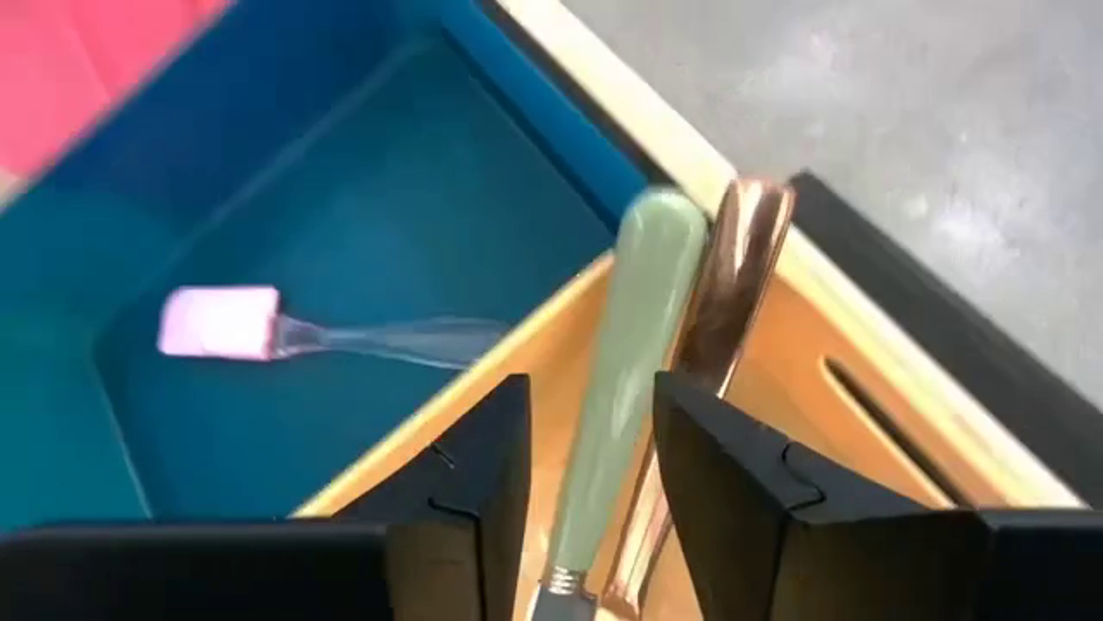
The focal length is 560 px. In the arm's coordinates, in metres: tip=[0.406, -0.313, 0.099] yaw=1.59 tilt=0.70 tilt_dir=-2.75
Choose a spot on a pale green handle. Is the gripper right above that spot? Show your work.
Pale green handle: at (624, 311)
Spot straight below the gripper: (623, 413)
Offset right in the picture ~ 0.003 m
Offset up in the picture ~ 0.022 m
Picture right, in the arm's axes = (cos(yaw), sin(yaw)) = (cos(1.59), sin(1.59)) = (-0.019, 1.000)
Picture up, in the arm's axes = (-sin(yaw), cos(yaw)) = (-1.000, -0.019)
Move = offset right * picture right + offset up * picture up = 0.003 * (-0.019, 1.000) + 0.022 * (-1.000, -0.019) = (-0.022, 0.003) m
Target = tip + move = (0.406, -0.313) + (-0.022, 0.003) = (0.384, -0.310) m
Distance to move = sqrt((-0.022)**2 + 0.003**2) = 0.022 m
Lined up (within 0.02 m)? 0.022 >= 0.02, so no
